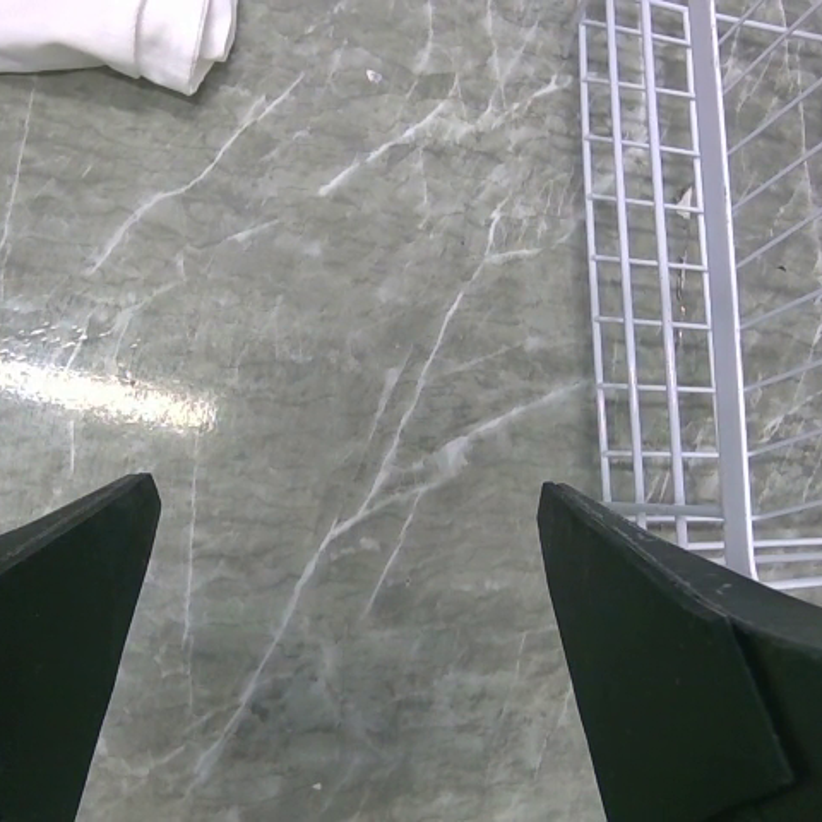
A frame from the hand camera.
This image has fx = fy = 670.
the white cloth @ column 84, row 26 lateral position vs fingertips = Left: 10.3 cm.
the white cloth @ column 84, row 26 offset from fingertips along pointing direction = 18.4 cm.
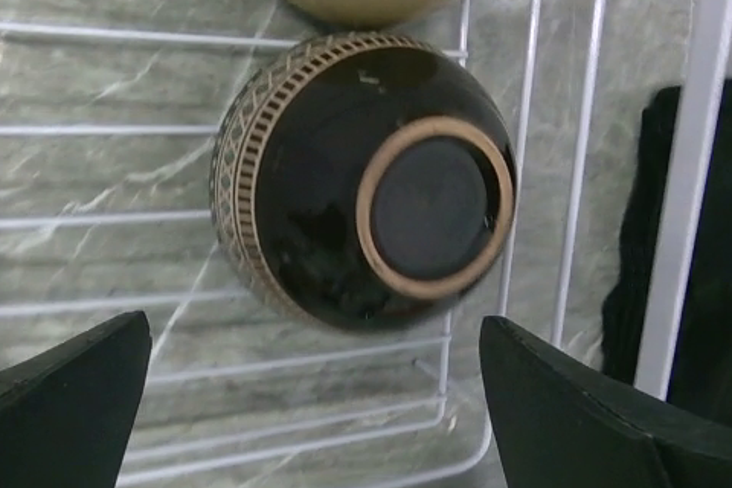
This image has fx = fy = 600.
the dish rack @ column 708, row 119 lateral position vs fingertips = Right: 10.7 cm.
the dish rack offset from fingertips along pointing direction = 5.1 cm.
